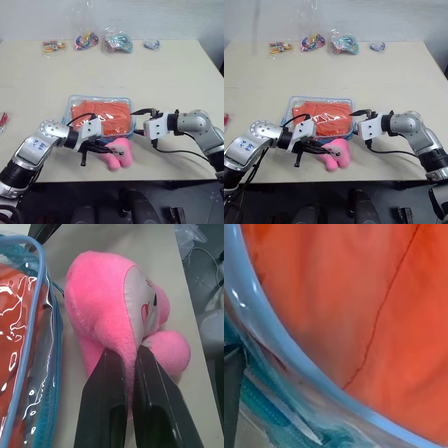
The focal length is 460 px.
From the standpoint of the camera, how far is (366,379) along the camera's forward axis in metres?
0.138

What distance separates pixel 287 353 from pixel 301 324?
0.047 feet

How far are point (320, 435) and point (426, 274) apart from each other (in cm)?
7.2

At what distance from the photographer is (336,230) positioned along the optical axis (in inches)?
5.13

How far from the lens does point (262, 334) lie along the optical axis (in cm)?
10.7

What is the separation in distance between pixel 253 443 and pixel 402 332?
5.9 centimetres

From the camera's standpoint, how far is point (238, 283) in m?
0.103

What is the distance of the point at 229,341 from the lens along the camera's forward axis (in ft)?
0.380

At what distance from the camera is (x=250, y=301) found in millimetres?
104

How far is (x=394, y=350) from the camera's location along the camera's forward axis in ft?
0.486

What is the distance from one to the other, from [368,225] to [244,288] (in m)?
0.055

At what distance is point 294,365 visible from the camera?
10.9 centimetres

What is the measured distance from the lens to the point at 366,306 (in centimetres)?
14.0

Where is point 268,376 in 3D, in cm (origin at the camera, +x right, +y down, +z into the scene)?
(-1.7, 1.0, 11.6)

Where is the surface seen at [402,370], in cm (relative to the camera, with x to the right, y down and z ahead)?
(2.2, 1.2, 15.0)

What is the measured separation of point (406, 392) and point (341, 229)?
2.26 inches

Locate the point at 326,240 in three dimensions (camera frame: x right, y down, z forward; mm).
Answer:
(-3, -26, 127)

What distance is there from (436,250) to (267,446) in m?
0.095
